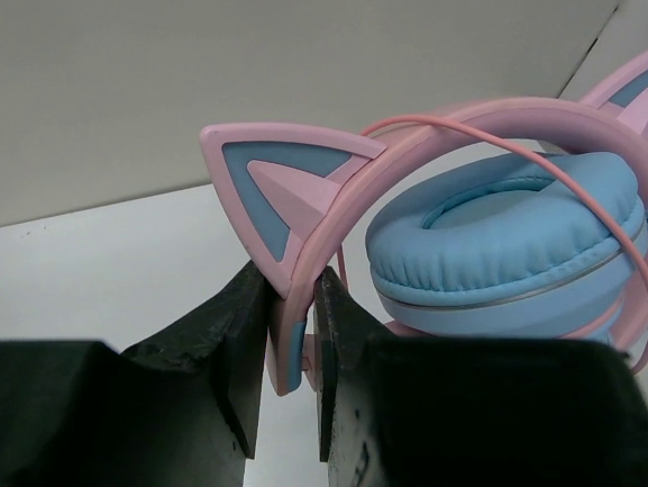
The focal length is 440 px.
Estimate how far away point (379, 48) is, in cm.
65.3
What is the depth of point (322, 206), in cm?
12.4
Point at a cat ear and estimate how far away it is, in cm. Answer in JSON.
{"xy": [280, 174], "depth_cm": 11.9}
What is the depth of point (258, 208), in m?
0.12
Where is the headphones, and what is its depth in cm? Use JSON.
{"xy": [522, 242], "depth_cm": 11.9}
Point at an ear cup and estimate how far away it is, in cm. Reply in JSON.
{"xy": [490, 233], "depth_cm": 12.3}
